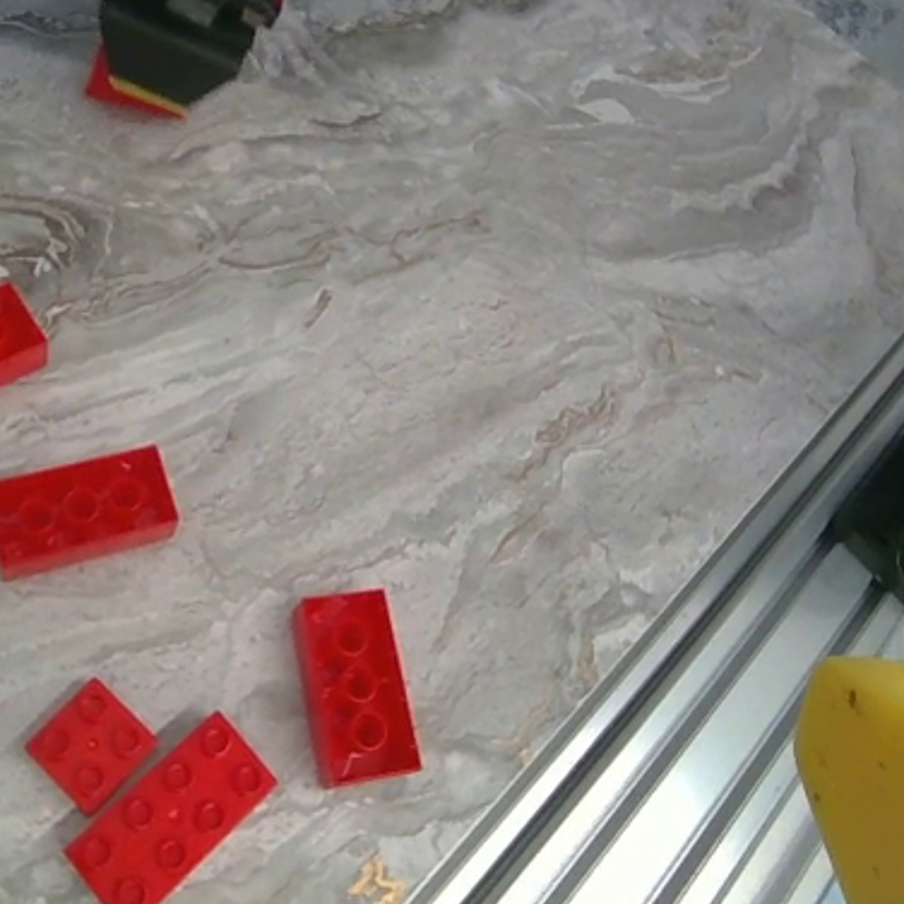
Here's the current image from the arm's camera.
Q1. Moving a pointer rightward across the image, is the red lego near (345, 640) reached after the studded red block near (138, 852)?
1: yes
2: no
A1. 1

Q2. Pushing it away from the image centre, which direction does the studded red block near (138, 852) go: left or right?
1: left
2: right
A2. 1

